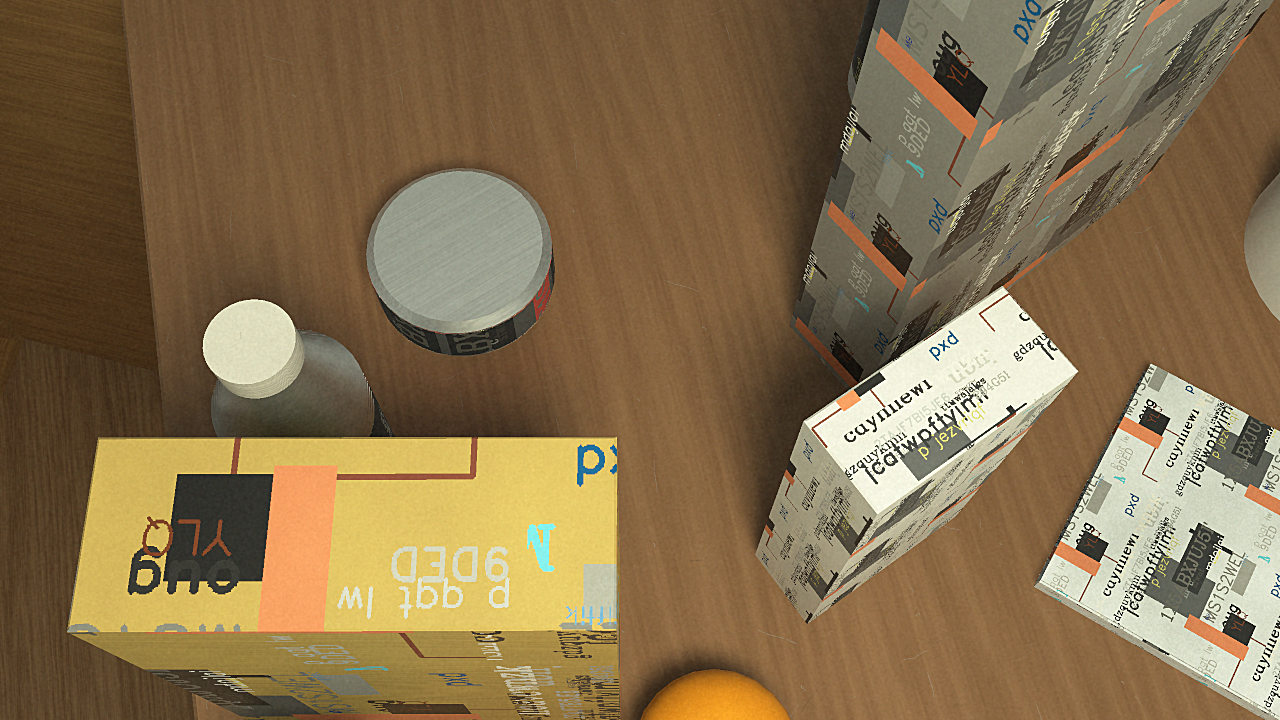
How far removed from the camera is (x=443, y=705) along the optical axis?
511mm

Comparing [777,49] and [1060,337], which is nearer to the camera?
[1060,337]

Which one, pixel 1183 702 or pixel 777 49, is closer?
pixel 1183 702

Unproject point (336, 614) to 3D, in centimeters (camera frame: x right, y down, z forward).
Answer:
(-8.6, 7.2, 37.3)

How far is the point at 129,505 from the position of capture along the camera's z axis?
0.385 metres

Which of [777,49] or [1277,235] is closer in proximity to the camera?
[1277,235]

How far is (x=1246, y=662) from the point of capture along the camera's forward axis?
558 millimetres

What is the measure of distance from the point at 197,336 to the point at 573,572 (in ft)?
1.040

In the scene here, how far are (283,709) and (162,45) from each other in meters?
0.359

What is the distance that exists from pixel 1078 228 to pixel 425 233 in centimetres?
30.9

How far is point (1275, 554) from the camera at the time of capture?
57.6cm

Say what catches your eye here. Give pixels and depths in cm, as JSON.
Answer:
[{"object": "box", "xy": [907, 450], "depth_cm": 41.8}]

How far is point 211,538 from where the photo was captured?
1.250ft

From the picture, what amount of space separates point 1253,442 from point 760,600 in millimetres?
235

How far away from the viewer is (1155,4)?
1.343 ft

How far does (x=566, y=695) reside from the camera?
1.602ft

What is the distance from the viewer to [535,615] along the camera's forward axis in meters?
0.373

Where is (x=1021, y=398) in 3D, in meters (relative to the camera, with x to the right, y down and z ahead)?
(0.123, 0.012, 0.425)
